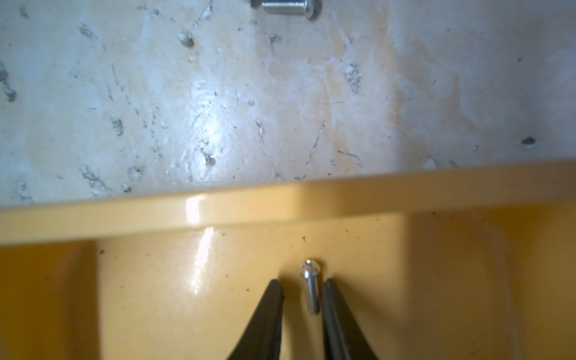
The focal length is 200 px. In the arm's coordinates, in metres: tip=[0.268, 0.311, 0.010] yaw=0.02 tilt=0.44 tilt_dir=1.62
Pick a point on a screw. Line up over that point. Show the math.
Screw: pixel (310, 268)
Spot straight below the gripper: (292, 292)
Gap right in the picture ≈ 0.008 m
Gap up in the picture ≈ 0.013 m
Picture right, in the arm's axes = (cos(yaw), sin(yaw)) = (cos(0.02), sin(0.02)) = (1.000, 0.020)
Picture up, in the arm's axes = (-sin(yaw), cos(yaw)) = (-0.020, 1.000)
Move = gap right × picture right + gap up × picture up = 0.008 × (1.000, 0.020) + 0.013 × (-0.020, 1.000) = (0.008, 0.013) m
New position = tip + move = (0.268, 0.311) + (0.008, 0.013) = (0.276, 0.324) m
Distance to move = √(0.008² + 0.013²) = 0.015 m
Lined up to begin with (within 0.02 m)? 0.015 < 0.02, so yes
